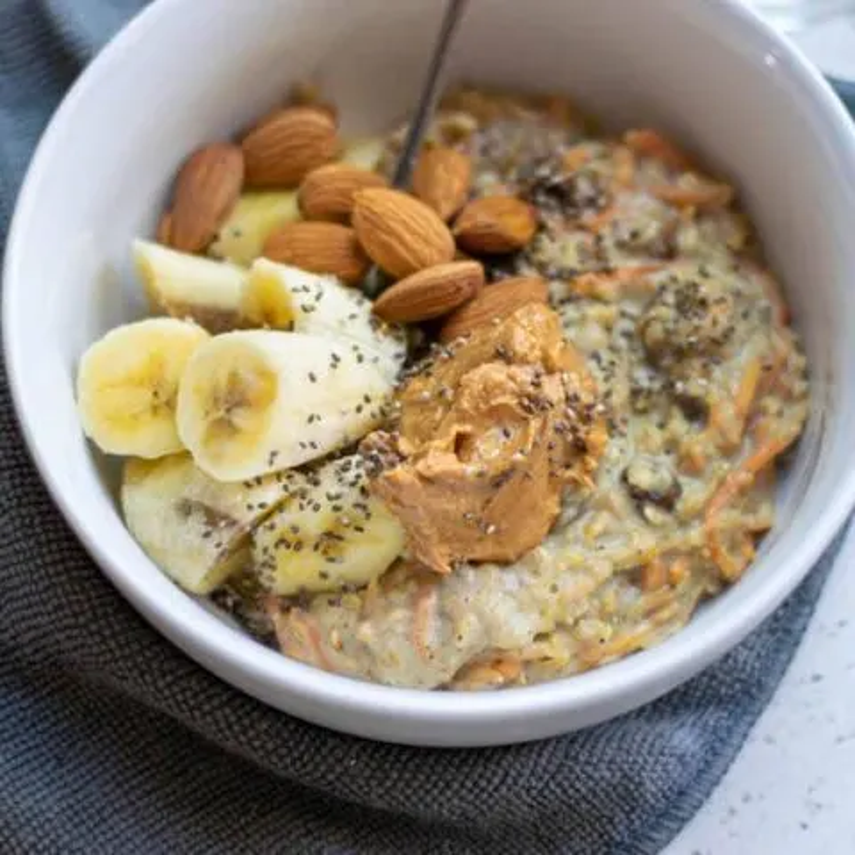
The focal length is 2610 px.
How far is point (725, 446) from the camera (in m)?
0.496
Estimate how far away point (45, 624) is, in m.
0.491
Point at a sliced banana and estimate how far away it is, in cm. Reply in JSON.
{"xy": [275, 401], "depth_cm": 47.4}
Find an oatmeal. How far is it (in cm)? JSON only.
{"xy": [453, 392], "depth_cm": 47.7}
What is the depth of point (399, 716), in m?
0.452
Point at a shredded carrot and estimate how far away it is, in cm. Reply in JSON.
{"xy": [731, 494], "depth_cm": 49.2}
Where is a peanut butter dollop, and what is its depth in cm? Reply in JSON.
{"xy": [492, 442], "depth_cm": 47.0}
